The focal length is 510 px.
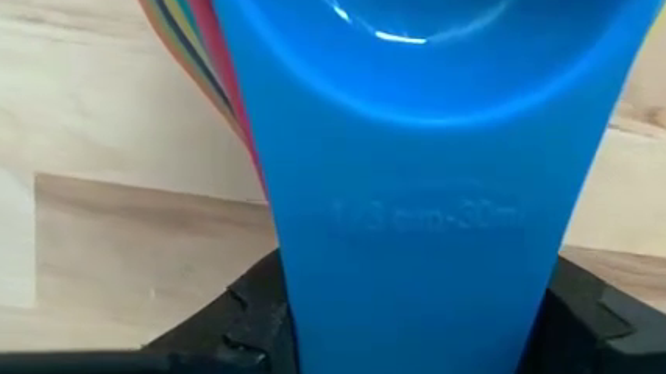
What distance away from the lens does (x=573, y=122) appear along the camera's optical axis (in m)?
0.06

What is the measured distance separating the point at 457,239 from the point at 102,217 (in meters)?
0.11

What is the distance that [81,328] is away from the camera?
0.16m

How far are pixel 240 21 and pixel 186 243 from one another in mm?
103

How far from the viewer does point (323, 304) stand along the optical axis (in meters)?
0.07

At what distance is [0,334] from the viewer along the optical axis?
158 mm

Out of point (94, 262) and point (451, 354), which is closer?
point (451, 354)

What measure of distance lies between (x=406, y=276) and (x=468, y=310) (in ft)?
0.04

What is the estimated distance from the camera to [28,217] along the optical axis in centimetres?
14.4

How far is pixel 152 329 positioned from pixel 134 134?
0.06 m

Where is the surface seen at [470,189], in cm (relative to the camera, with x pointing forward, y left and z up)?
(6.3, -1.7, 0.0)

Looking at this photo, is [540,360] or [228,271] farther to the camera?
[228,271]

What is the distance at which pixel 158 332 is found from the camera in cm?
15.8

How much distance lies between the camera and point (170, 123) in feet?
0.44

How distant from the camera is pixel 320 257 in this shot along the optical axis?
2.73 inches

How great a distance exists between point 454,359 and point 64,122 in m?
0.11

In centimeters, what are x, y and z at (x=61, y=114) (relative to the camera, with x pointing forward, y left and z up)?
(13.4, 7.1, 1.9)

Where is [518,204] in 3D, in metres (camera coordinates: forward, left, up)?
(0.065, -0.024, -0.002)

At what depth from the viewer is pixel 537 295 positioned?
71 mm

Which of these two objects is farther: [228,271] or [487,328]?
[228,271]
